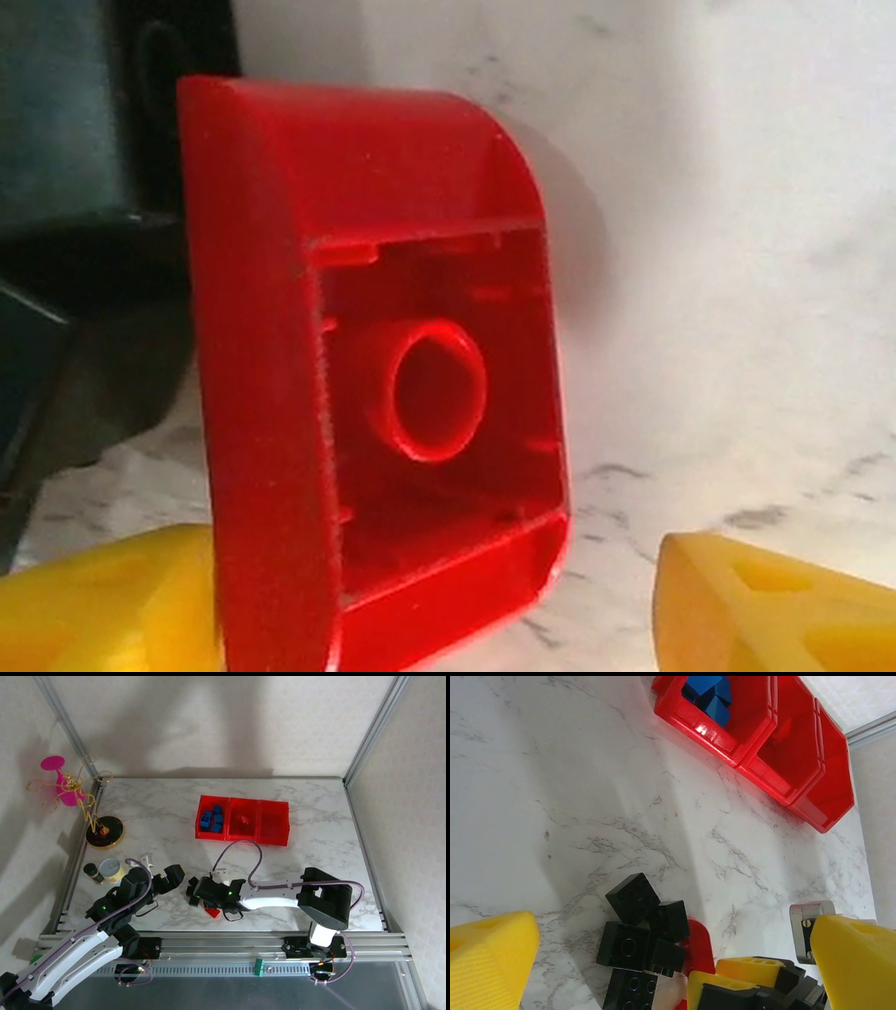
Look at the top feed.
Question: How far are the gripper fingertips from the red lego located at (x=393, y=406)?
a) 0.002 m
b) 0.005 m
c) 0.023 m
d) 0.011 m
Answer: c)

